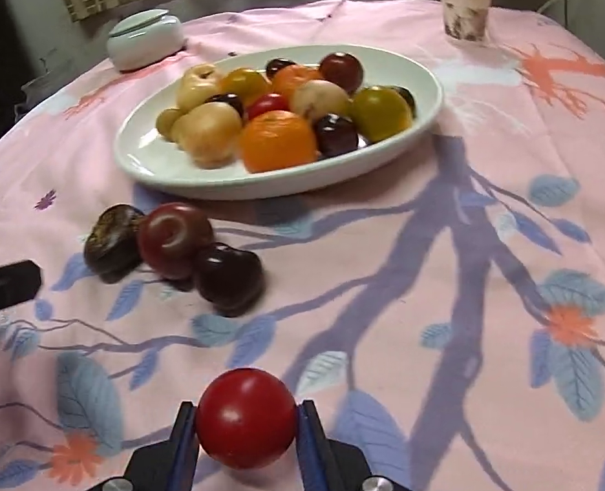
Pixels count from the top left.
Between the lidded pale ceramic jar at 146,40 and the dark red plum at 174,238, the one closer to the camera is the dark red plum.
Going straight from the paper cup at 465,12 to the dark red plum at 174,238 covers 46cm.
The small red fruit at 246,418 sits 10cm from the camera.
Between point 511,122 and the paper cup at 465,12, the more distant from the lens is the paper cup at 465,12.
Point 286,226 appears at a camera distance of 22cm.
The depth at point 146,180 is 23cm.
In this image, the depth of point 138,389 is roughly 15cm.
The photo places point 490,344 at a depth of 15cm.
